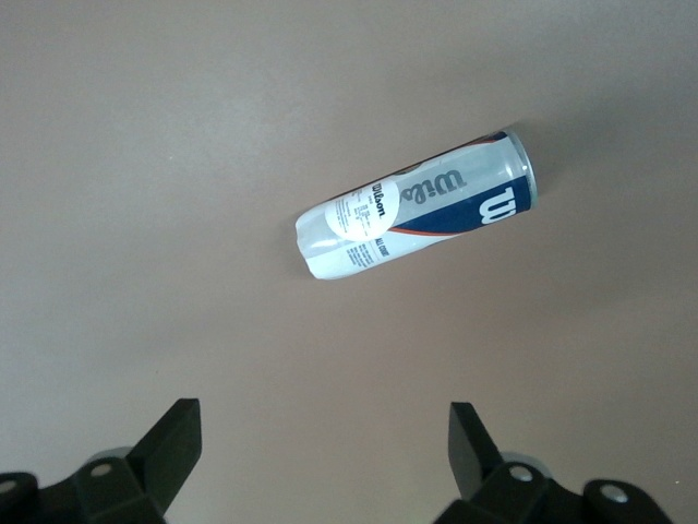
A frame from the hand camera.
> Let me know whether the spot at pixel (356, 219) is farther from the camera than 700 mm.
no
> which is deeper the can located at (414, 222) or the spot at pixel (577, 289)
The spot at pixel (577, 289) is the more distant one.
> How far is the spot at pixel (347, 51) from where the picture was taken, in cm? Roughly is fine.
Close to 38 cm.
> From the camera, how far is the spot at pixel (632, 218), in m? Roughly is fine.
That's 0.42 m.
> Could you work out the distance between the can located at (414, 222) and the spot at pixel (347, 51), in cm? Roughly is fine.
Close to 17 cm.
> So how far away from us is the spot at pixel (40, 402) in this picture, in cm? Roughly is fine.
Looks like 56 cm.
